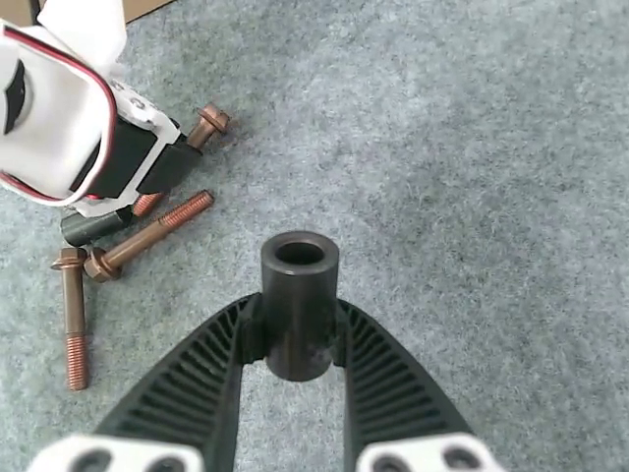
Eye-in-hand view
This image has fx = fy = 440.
The black sleeve located at <300, 286> has a depth from the camera of 4 inches.
Of point <473, 147> and point <200, 106>, the one sitting further away is point <200, 106>.
From point <163, 312> to the black sleeve located at <300, 286> it is 6 inches.
